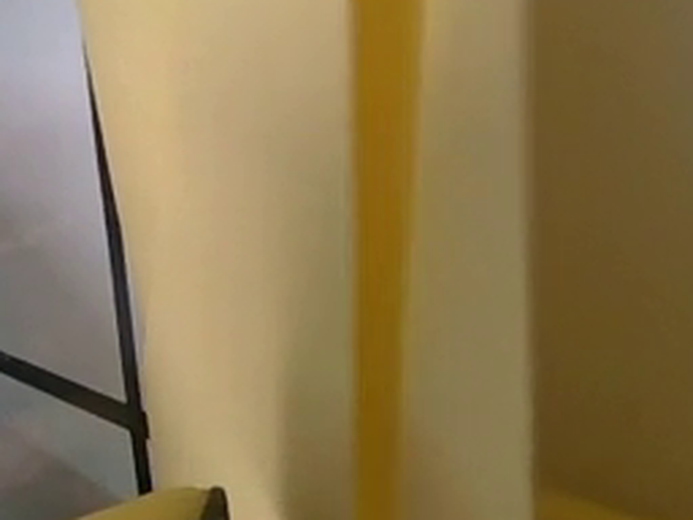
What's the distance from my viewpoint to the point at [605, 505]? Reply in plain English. In camera coordinates, the point at [605, 505] has a depth of 93 millimetres.
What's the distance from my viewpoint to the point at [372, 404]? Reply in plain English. In camera coordinates, the point at [372, 404] has a depth of 103 millimetres.
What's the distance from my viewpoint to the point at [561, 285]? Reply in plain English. In camera coordinates, the point at [561, 285] has a depth of 91 millimetres.
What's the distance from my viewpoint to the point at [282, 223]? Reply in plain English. In camera coordinates, the point at [282, 223] has a depth of 107 millimetres.
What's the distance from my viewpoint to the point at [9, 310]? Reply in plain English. In camera coordinates, the point at [9, 310] has a depth of 170 millimetres.
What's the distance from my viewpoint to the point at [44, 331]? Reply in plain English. In camera coordinates, the point at [44, 331] has a depth of 162 millimetres.
